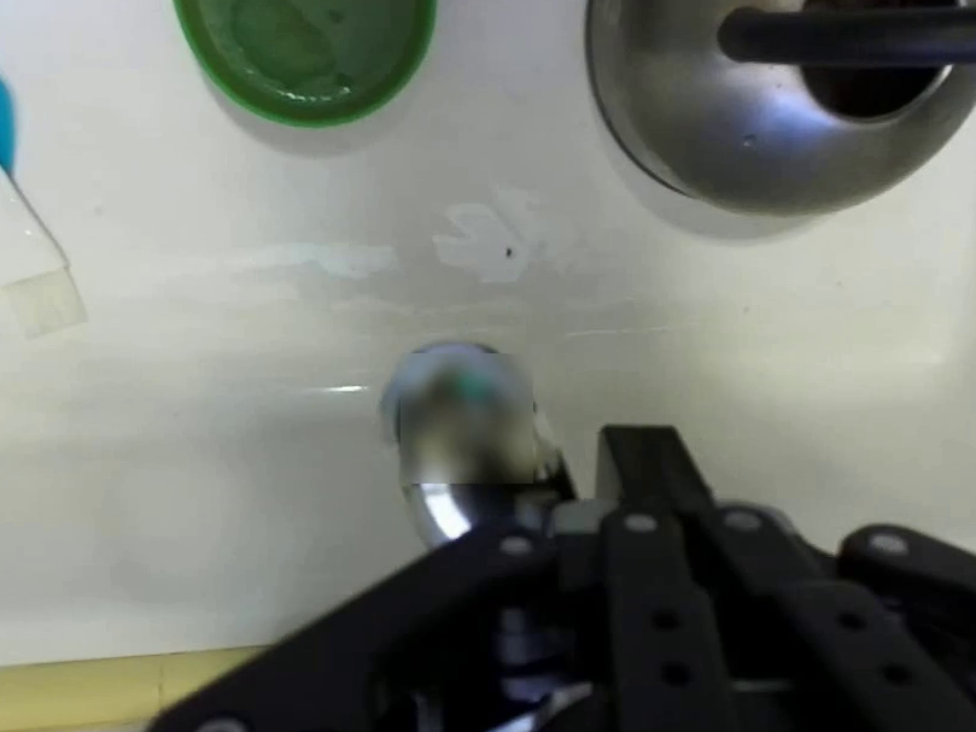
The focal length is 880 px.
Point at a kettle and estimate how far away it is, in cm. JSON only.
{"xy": [813, 92], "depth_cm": 38.2}
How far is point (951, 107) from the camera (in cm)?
40.1
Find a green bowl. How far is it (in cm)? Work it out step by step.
Pixel: (304, 25)
Edges: (190, 42), (427, 42)
Size in pixels = 427 - 190 = 237 px
True size ≈ 11.0 cm
Depth = focal length × true size / size in pixels = 880 × 11.0 / 237 = 40.8 cm
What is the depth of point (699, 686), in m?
0.086
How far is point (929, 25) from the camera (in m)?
0.280
